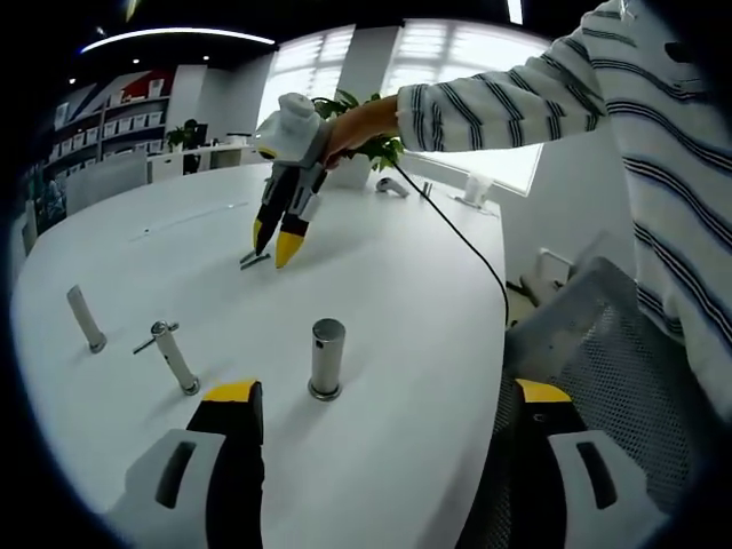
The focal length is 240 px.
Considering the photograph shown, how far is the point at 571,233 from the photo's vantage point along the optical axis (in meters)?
1.810

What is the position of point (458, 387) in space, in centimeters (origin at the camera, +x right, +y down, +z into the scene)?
(6.8, 9.7, 19.6)

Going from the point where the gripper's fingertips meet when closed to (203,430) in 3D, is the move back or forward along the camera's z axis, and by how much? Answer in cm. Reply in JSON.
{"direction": "back", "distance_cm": 6.0}

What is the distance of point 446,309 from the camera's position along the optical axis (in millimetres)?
299

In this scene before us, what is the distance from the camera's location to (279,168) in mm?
270

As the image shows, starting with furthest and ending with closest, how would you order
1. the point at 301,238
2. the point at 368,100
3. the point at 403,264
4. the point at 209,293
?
the point at 368,100
the point at 403,264
the point at 301,238
the point at 209,293

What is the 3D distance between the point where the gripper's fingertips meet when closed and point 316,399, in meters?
0.075

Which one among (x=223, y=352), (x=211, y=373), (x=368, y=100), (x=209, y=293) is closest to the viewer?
(x=211, y=373)

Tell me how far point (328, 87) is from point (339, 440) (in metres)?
3.434

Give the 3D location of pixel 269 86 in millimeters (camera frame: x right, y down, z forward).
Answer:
(-1804, -3094, 2612)

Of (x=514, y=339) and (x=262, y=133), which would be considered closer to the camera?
(x=262, y=133)

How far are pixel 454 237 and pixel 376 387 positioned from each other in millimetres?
478

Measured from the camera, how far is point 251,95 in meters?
2.756

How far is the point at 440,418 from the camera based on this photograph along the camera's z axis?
0.166 meters

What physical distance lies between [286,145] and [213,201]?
0.398 meters

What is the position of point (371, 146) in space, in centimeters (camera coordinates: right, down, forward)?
(-3.6, -42.9, 69.7)

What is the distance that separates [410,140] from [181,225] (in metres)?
0.424

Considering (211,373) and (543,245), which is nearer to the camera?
(211,373)

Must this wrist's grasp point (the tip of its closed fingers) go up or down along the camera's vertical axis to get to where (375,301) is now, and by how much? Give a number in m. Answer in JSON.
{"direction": "up", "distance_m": 0.034}

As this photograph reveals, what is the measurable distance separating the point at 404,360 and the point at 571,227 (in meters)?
2.477

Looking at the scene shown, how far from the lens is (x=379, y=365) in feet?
0.663

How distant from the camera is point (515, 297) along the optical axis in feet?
6.778

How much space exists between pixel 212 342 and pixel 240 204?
1.376 feet

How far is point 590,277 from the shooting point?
7.76 inches

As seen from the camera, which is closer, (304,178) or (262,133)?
(262,133)

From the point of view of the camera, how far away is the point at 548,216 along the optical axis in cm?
187.1

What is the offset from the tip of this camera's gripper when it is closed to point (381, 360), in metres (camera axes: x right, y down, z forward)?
(-0.004, 0.013, 0.092)
